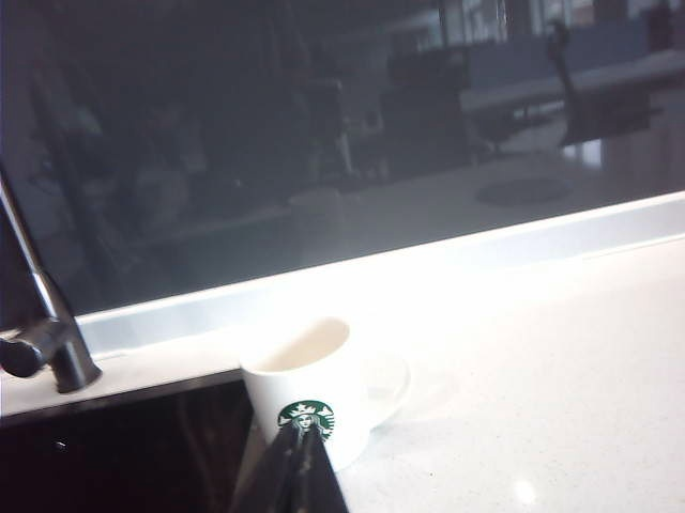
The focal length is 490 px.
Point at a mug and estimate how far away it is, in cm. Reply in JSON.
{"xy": [305, 384], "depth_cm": 31.7}
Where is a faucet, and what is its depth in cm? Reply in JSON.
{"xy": [50, 342], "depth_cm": 51.1}
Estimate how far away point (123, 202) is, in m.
0.580
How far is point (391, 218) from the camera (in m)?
0.595
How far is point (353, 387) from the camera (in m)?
0.339
